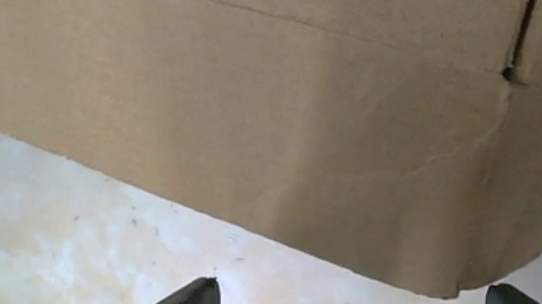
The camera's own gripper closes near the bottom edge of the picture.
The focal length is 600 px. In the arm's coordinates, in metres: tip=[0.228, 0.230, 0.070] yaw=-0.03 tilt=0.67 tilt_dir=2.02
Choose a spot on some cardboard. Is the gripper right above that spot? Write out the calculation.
Cardboard: pixel (271, 37)
Where the gripper would land: (408, 229)
Error right in the image ~ -0.013 m
Error up in the image ~ 0.063 m
Image right, in the arm's axes = (cos(yaw), sin(yaw)) = (cos(-0.03), sin(-0.03)) = (1.000, -0.030)
Image up, in the arm's axes = (-sin(yaw), cos(yaw)) = (0.030, 1.000)
Move = error right * image right + error up * image up = -0.013 * (1.000, -0.030) + 0.063 * (0.030, 1.000) = (-0.011, 0.063) m
New position = tip + move = (0.228, 0.230) + (-0.011, 0.063) = (0.217, 0.293) m
Length of the move = sqrt((-0.011)**2 + 0.063**2) = 0.064 m
Lined up (within 0.02 m)? 0.064 >= 0.02, so no
